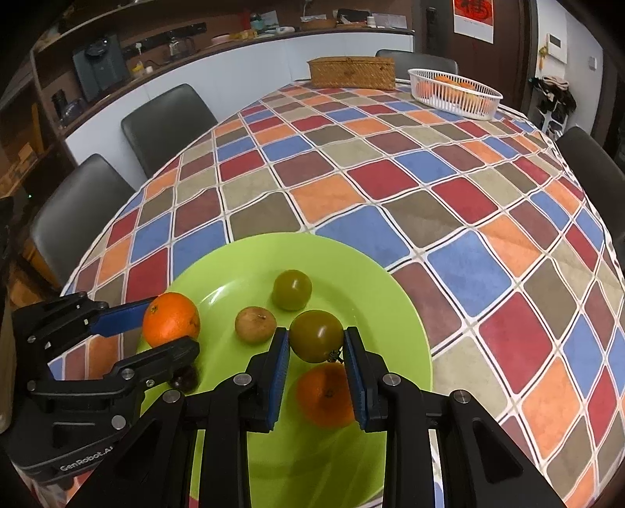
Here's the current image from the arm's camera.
Operator: Which one is closer up, the green tomato seen at (316, 341) or the spot at pixel (468, 204)?
Robot: The green tomato seen at (316, 341)
Operator: Please verify whether the lens is less than 39 cm from the spot at pixel (492, 205). Answer yes or no.
Robot: Yes
Operator: distance from camera to the small orange seen at (326, 394)?
Robot: 11.2 cm
Operator: Tell me if the brown fruit seen at (256, 324) is nearer to the camera than 6.6 cm. Answer yes or no.
Robot: No
Operator: Estimate how far from the lens the spot at pixel (404, 413) is.
Robot: 6.1 cm
Operator: Along the viewing direction, how far away is the spot at pixel (470, 320)?
Robot: 15.8 cm
Operator: Which is closer to the camera if you compare the spot at pixel (224, 227) and the spot at pixel (338, 410)?
Robot: The spot at pixel (338, 410)
Operator: Distance from the small orange seen at (326, 394) to the spot at pixel (468, 204)?
Robot: 24.9 cm
